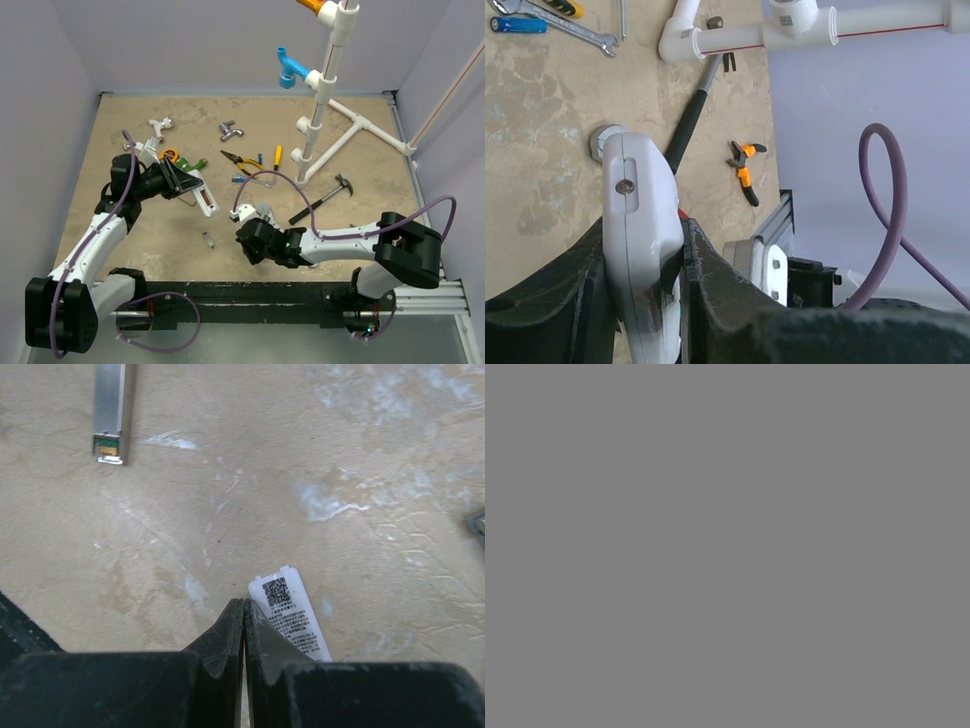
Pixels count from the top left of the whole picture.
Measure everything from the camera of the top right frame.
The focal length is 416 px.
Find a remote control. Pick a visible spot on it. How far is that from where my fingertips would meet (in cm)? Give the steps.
Where the fingertips would meet: at (651, 222), depth ≈ 14.8 cm
Remote control: at (639, 198), depth ≈ 11.0 cm
Ahead = object depth - fingertip depth = 11.0 - 14.8 = -3.8 cm
Right of the fingertips ≈ -0.1 cm
Down from the fingertips ≈ -1.2 cm
Total distance = sqrt(ahead^2 + right^2 + down^2) = sqrt((-3.8)^2 + (-0.1)^2 + (-1.2)^2) = 4.0 cm
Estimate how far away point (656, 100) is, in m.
0.453
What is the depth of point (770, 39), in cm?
38.0
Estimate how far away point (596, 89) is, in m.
0.371
